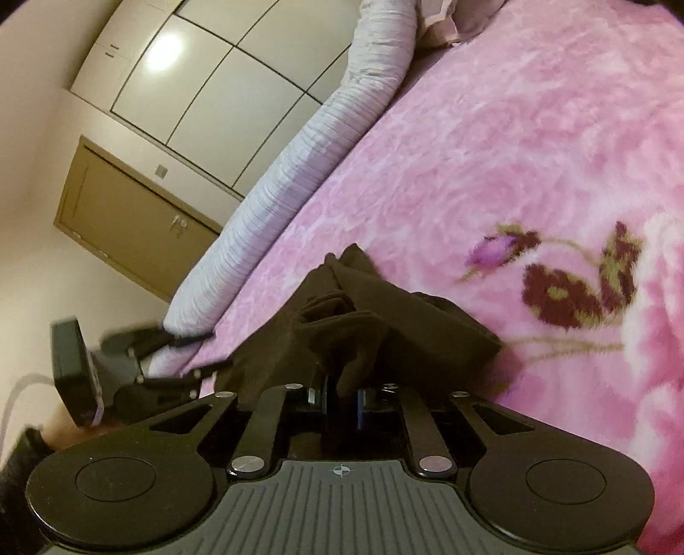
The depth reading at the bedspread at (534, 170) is 14.4cm.
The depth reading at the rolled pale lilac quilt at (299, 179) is 66.3cm.
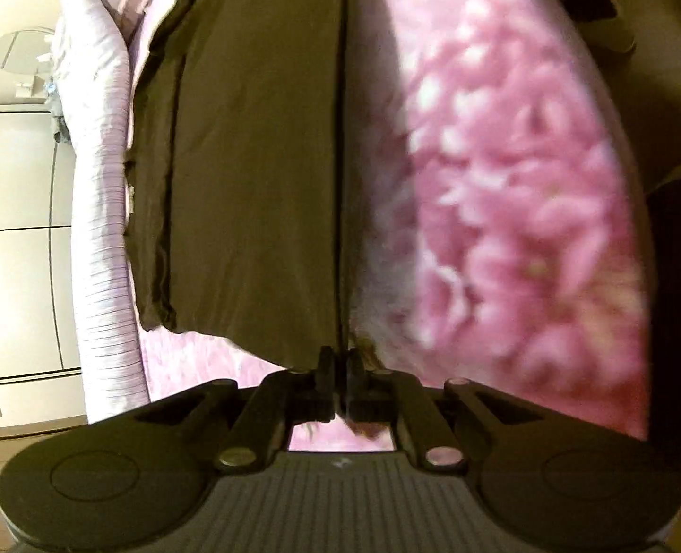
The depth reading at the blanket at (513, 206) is 13.3cm.
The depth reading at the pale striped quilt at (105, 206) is 61.5cm.
